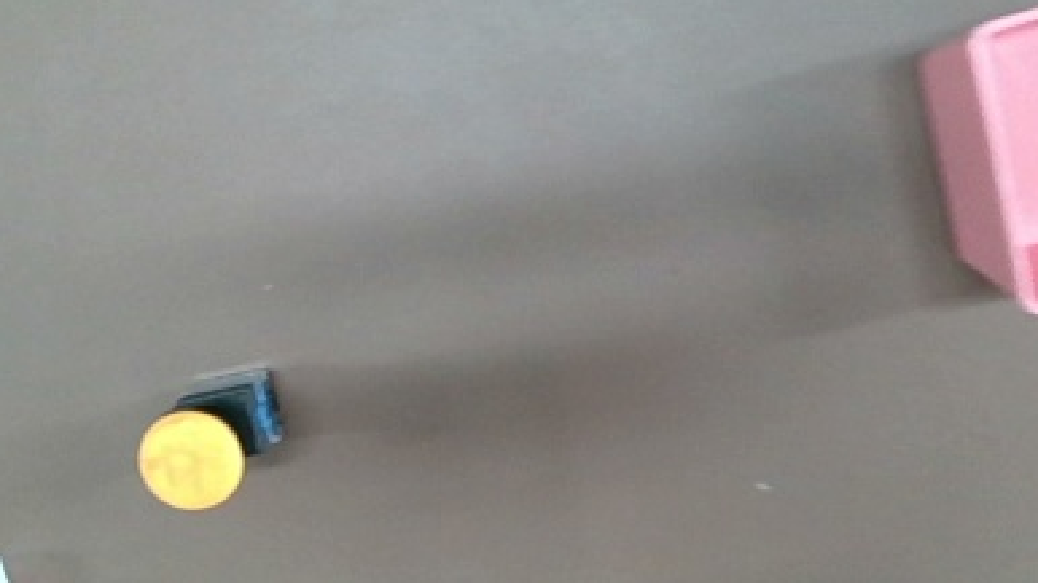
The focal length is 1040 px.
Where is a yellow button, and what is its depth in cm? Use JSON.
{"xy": [189, 452], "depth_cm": 38.9}
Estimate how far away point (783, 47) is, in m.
0.445
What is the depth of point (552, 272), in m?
0.463
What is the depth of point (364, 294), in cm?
46.8
